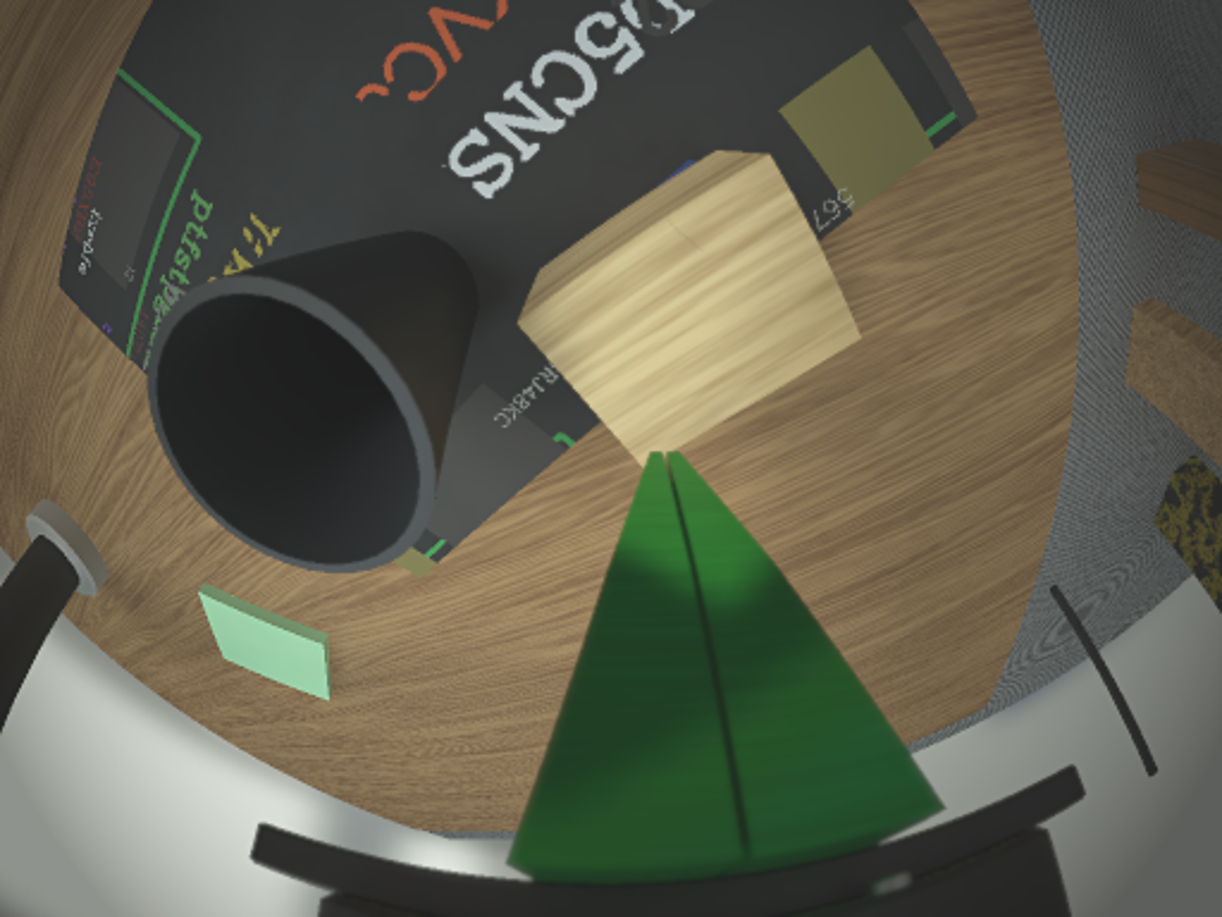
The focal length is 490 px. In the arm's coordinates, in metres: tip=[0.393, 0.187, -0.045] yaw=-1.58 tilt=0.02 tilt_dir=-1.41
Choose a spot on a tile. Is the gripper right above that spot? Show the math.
Tile: at (268, 643)
Where the gripper would land: (650, 421)
Error right in the image ~ -0.244 m
Error up in the image ~ -0.187 m
Image right, in the arm's axes = (cos(yaw), sin(yaw)) = (cos(-1.58), sin(-1.58)) = (-0.009, -1.000)
Image up, in the arm's axes = (-sin(yaw), cos(yaw)) = (1.000, -0.009)
Move = error right * image right + error up * image up = -0.244 * (-0.009, -1.000) + (-0.187) * (1.000, -0.009) = (-0.185, 0.246) m
Goal = tip + move = (0.393, 0.187) + (-0.185, 0.246) = (0.208, 0.433) m
Length of the move = sqrt((-0.185)**2 + 0.246**2) = 0.308 m
Lined up (within 0.02 m)? 0.308 >= 0.02, so no
